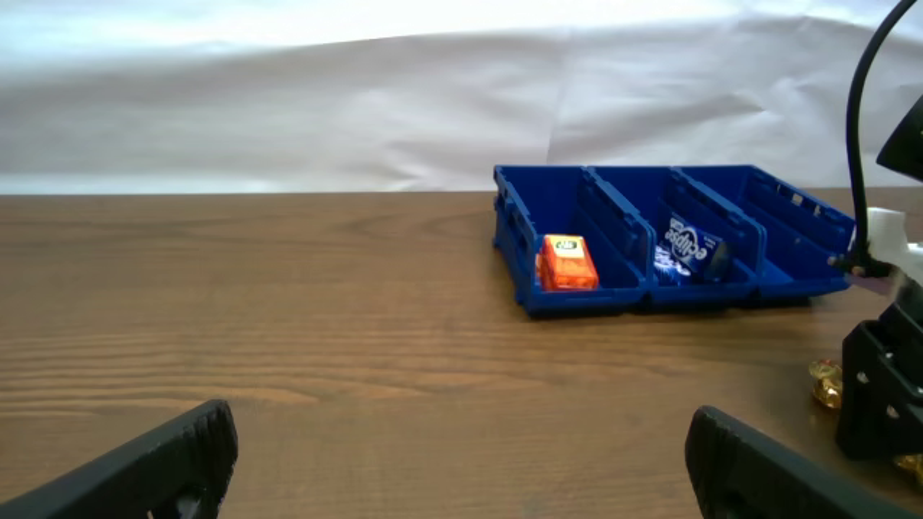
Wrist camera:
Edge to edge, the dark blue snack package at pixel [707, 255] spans 3.5 centimeters.
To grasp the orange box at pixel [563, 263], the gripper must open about 4.5 centimeters.
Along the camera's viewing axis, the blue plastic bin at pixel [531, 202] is 48.8 centimeters out.
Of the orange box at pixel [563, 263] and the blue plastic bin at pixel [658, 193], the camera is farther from the blue plastic bin.
